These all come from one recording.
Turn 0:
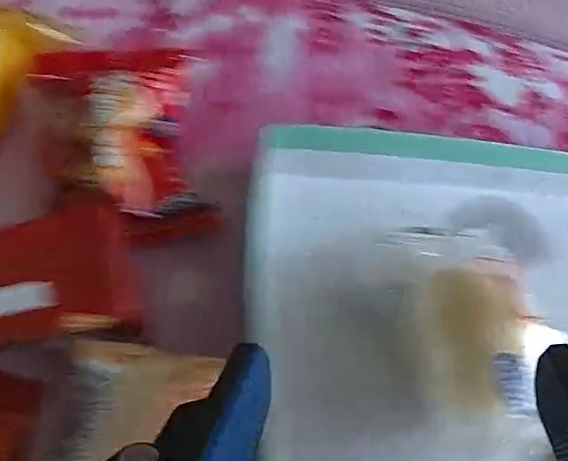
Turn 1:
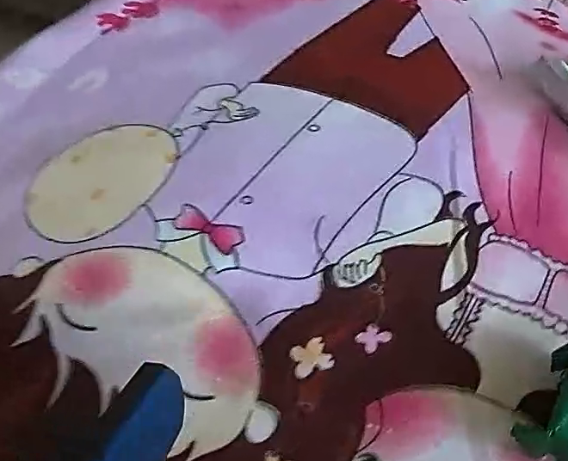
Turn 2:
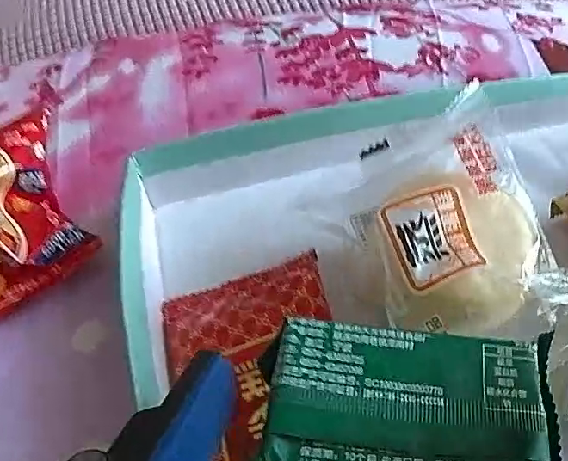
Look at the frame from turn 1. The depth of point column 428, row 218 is 7.7 inches.
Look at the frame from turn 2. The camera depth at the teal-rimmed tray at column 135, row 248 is 7.2 inches.
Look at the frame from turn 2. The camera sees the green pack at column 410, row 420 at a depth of 4.4 inches.
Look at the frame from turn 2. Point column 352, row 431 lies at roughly 4.4 inches from the camera.
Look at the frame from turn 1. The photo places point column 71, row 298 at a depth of 7.2 inches.
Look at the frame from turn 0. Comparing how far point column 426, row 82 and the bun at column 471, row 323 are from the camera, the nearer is the bun at column 471, row 323.
